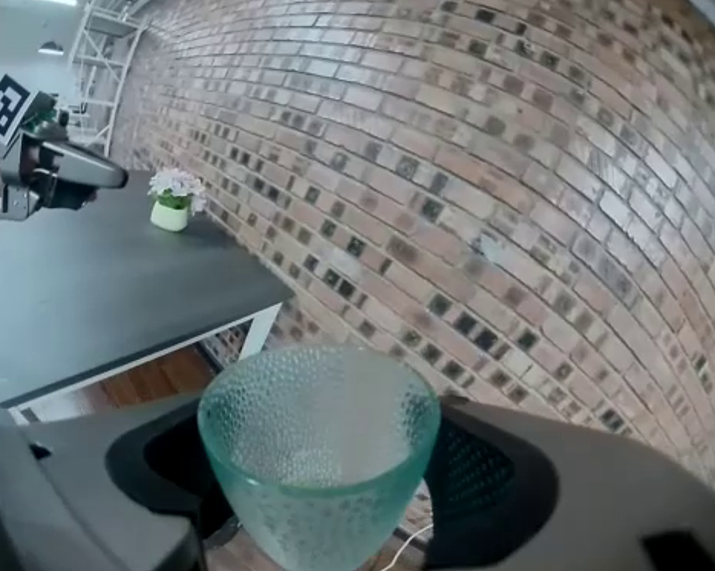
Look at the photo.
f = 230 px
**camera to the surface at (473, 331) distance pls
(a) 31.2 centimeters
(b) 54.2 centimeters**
b

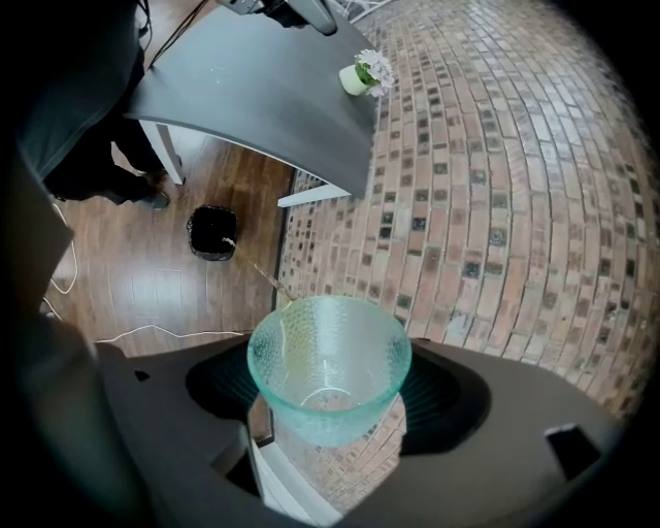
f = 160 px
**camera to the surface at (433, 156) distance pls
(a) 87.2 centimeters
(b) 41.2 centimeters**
b

